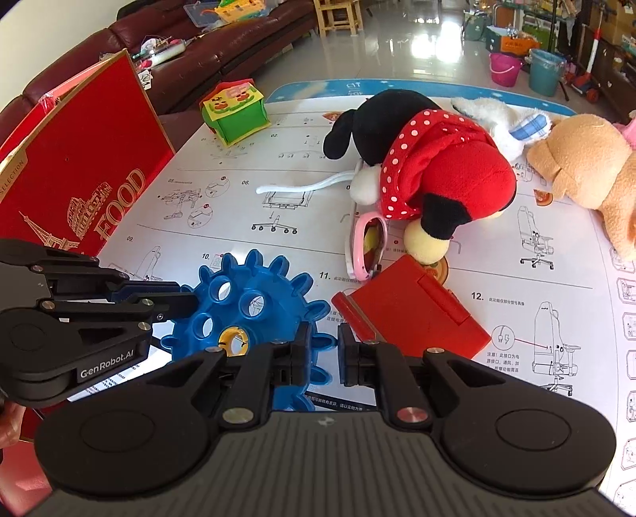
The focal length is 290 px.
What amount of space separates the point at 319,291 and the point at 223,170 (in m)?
0.23

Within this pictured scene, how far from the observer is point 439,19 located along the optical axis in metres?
2.33

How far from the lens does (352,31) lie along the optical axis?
204.1 centimetres

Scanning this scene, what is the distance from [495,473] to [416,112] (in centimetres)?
25.7

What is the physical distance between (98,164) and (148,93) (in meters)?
1.00

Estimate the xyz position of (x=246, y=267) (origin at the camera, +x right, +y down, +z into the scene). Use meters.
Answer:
(-0.048, 0.005, 0.176)

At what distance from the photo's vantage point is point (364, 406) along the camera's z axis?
198 millimetres

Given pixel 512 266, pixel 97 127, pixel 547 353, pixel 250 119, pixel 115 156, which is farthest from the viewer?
pixel 250 119

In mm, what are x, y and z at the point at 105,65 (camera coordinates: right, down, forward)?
(-283, -249, 239)

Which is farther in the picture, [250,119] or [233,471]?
[250,119]

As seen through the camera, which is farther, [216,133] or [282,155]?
[216,133]

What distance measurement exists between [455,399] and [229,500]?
53 millimetres

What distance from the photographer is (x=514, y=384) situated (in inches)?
2.36

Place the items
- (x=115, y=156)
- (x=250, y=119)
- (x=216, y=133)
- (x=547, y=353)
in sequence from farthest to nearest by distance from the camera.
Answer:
(x=216, y=133)
(x=250, y=119)
(x=115, y=156)
(x=547, y=353)

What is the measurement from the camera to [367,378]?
9.7cm

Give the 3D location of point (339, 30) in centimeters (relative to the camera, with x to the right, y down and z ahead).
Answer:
(12.7, -211.3, 216.9)

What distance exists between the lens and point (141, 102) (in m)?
0.33

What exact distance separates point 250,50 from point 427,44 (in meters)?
1.37

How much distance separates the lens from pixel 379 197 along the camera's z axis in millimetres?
231

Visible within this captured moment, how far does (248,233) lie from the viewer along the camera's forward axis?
0.31 meters

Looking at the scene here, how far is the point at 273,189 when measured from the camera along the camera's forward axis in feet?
1.06

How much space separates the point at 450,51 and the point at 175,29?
200.5cm

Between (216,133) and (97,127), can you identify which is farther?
(216,133)
